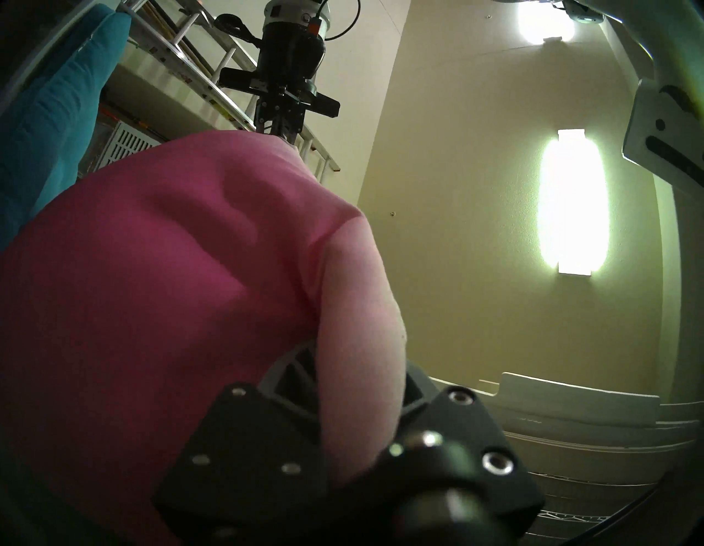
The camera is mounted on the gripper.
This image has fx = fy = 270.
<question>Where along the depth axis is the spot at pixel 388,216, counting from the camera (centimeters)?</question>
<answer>269.4 cm</answer>
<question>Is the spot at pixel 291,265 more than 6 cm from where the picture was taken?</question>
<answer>Yes</answer>
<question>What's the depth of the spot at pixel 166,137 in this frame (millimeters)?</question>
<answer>1839 mm</answer>
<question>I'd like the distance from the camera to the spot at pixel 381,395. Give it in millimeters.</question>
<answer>75 mm</answer>
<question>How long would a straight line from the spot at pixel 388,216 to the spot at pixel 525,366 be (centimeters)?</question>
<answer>176.6 cm</answer>
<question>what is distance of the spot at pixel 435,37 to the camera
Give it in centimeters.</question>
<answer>298.1 cm</answer>
